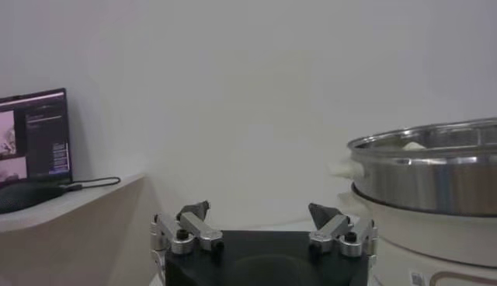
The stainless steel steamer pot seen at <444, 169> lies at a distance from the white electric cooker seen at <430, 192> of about 1.2 inches.
